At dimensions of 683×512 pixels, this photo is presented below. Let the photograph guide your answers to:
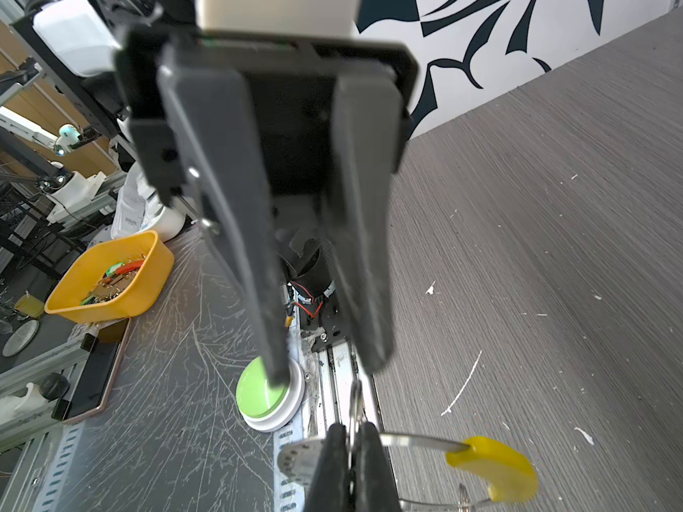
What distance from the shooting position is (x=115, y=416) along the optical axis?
1.756ft

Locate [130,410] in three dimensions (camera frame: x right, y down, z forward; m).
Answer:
(-0.314, 0.215, 0.531)

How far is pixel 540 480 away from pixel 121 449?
20.54 inches

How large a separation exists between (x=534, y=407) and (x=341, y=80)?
1.123ft

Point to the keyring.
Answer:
(492, 469)

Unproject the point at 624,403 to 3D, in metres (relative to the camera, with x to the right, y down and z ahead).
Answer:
(0.251, 0.121, 0.300)

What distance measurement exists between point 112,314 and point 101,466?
24.7 cm

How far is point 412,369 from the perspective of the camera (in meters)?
0.40

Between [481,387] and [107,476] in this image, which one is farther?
[107,476]

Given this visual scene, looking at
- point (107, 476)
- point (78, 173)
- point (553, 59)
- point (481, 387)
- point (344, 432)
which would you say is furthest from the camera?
point (78, 173)

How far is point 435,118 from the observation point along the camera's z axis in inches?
28.00

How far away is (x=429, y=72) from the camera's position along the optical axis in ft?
2.12

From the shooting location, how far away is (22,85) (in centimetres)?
59.2

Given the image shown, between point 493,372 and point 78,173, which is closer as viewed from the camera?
point 493,372

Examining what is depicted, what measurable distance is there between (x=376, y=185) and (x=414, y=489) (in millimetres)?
70

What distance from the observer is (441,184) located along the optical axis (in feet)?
1.80

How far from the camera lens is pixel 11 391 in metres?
0.68

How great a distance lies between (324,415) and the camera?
0.40 metres
